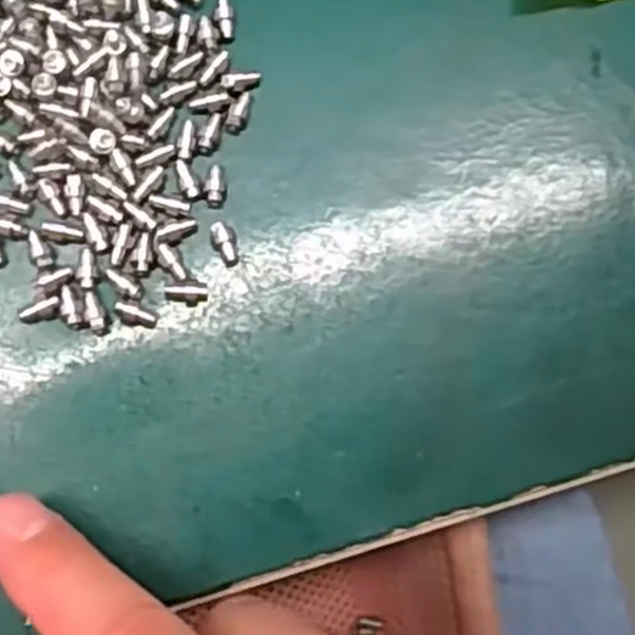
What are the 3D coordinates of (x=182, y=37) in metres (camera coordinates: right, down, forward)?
(-0.033, -0.069, 0.216)

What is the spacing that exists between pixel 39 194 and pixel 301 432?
0.083m

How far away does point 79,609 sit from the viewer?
17.3 cm

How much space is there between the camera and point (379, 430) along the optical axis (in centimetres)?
21.7

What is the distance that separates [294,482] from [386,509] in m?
0.021

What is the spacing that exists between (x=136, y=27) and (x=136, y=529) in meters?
0.119

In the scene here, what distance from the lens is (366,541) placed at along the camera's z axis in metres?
0.216

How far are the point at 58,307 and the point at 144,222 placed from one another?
0.092ft

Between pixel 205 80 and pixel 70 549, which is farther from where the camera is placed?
pixel 205 80

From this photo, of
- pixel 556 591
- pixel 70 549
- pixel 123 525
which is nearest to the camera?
pixel 70 549

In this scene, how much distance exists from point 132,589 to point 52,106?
0.110 meters

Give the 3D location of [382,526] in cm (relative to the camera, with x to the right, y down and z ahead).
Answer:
(1.3, 4.6, 21.6)

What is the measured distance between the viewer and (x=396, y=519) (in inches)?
8.52

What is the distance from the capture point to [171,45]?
8.49 inches

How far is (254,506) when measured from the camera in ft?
0.700

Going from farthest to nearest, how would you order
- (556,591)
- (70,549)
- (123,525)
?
(556,591)
(123,525)
(70,549)

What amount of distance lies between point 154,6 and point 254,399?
0.099m

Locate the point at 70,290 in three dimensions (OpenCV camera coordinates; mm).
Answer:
(-58, -7, 209)

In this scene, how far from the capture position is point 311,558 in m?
0.215

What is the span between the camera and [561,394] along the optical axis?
0.224 meters

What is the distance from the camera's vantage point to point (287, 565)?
214 millimetres

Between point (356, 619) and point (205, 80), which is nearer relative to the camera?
point (205, 80)

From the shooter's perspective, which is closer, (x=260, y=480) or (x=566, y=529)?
(x=260, y=480)
